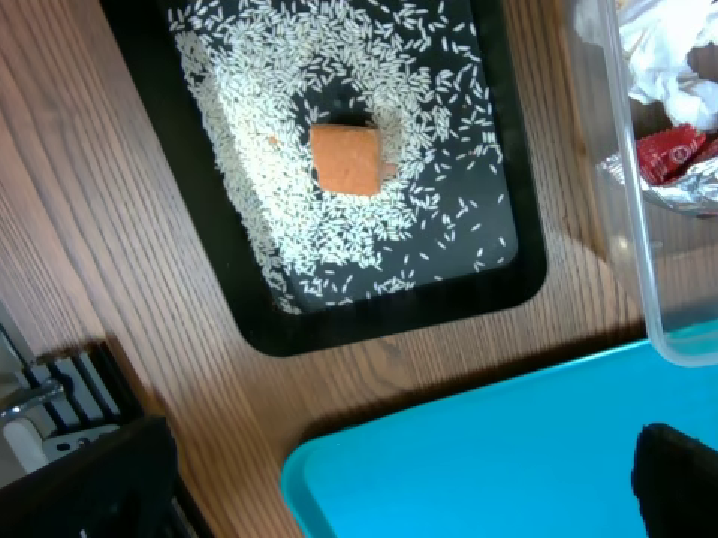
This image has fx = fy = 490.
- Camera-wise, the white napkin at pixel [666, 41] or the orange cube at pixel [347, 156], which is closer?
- the white napkin
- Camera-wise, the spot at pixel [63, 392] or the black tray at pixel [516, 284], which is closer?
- the black tray at pixel [516, 284]
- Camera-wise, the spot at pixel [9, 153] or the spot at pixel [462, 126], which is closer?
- the spot at pixel [462, 126]
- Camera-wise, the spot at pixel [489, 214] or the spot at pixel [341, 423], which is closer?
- the spot at pixel [489, 214]
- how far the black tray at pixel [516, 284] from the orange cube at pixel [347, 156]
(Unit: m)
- 0.126 metres
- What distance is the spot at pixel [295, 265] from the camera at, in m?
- 0.323 metres
